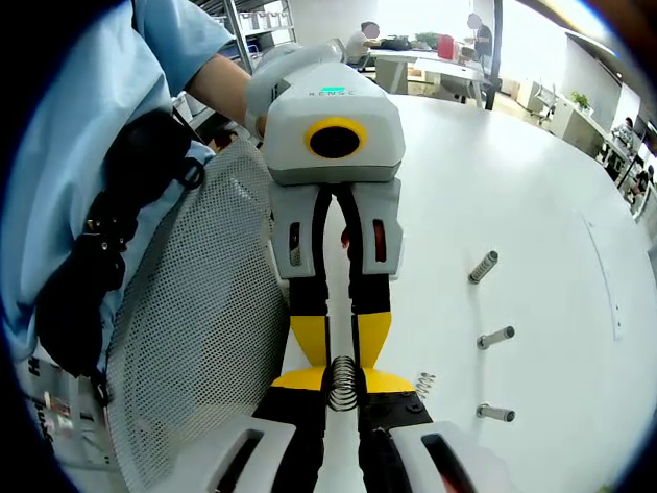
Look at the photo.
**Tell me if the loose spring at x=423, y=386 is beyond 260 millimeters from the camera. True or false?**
False

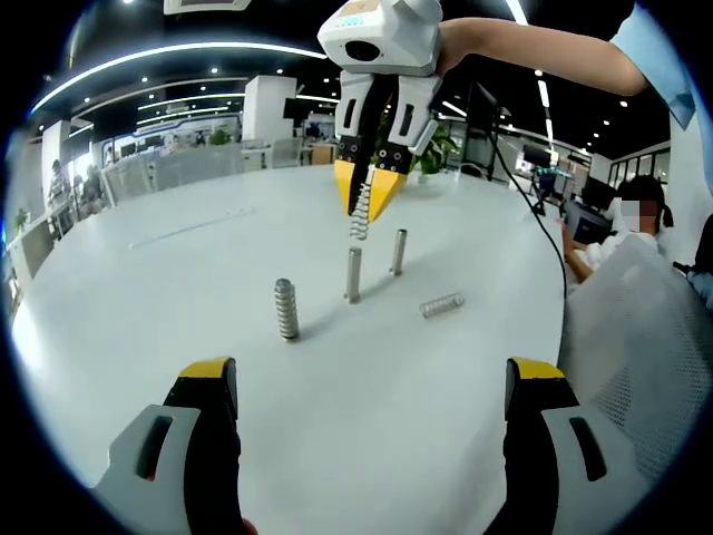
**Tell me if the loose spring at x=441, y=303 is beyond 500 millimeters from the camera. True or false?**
False

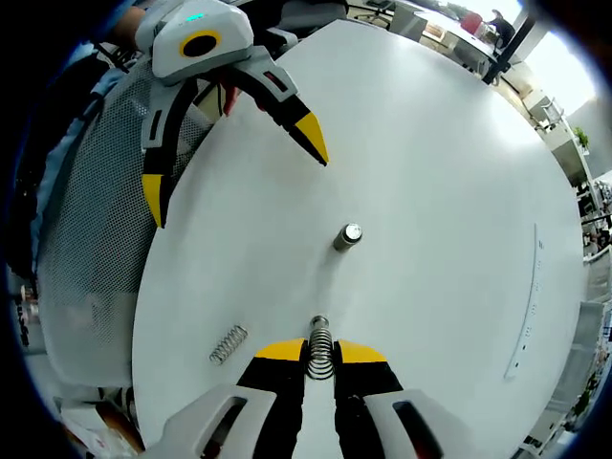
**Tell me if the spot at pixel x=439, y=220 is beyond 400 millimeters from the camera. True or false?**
False

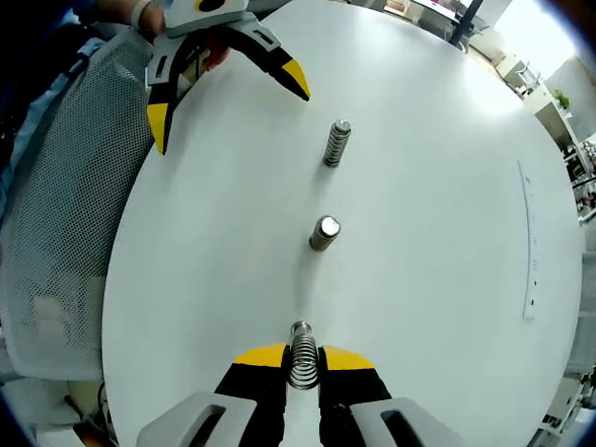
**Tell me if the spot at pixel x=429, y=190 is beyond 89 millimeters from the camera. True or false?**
True

